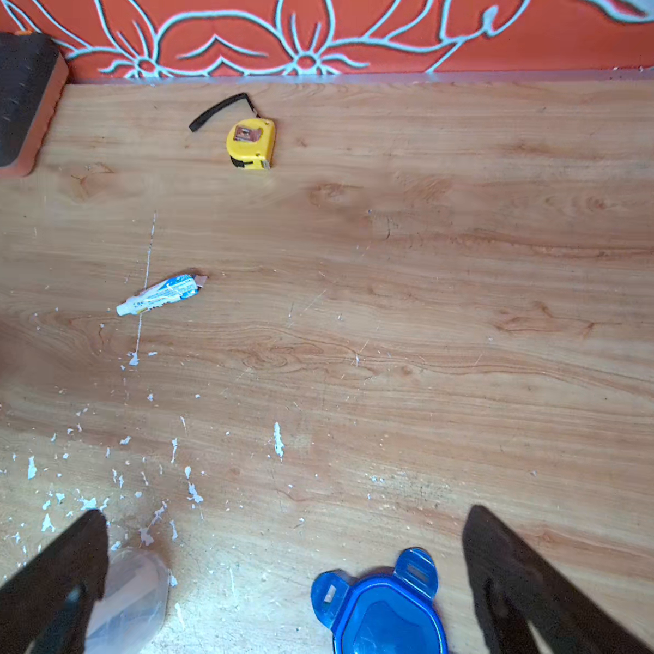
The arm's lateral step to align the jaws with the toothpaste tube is 13.8 centimetres to the left.
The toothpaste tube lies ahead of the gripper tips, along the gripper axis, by 29.6 centimetres.
